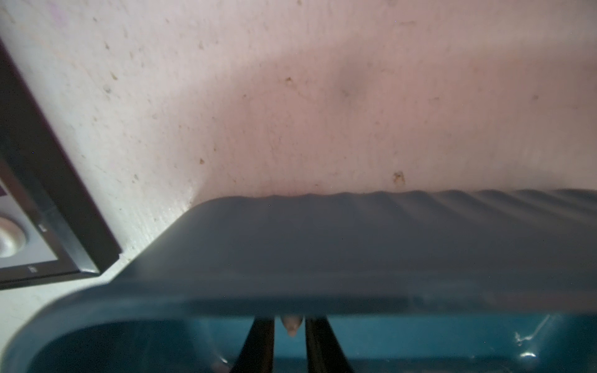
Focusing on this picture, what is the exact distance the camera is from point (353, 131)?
8.9 centimetres

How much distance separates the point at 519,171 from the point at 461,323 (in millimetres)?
93

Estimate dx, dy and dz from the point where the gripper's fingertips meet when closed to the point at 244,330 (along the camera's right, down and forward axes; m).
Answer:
(-0.027, 0.039, 0.044)

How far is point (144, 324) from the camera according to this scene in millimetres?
93

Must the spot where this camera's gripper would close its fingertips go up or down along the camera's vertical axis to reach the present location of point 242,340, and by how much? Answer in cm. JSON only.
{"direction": "down", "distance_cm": 4.7}

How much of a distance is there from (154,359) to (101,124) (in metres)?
0.10

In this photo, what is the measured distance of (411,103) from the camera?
0.09m

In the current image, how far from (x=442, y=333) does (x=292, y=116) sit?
159 millimetres

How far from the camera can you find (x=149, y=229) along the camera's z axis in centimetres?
11.2

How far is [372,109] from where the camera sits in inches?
3.38

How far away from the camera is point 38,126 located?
8.7 centimetres

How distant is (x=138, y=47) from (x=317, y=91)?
0.228ft

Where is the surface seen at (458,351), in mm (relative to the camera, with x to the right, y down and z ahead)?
(116, 104, 141)

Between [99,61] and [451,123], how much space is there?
0.14 meters

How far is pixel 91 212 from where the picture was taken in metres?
0.10

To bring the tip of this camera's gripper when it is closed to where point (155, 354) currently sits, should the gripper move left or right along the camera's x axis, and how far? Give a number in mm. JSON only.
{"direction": "left", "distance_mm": 62}

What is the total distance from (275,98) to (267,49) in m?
0.02

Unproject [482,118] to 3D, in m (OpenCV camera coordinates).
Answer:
(0.080, -0.026, 0.086)

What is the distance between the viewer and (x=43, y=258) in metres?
0.10

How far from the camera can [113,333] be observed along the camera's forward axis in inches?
2.98

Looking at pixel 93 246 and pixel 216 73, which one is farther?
pixel 93 246

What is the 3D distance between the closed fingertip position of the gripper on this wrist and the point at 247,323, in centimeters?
5.8

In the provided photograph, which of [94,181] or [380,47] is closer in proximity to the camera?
[380,47]

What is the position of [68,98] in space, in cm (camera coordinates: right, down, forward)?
(-9.0, -3.4, 8.6)
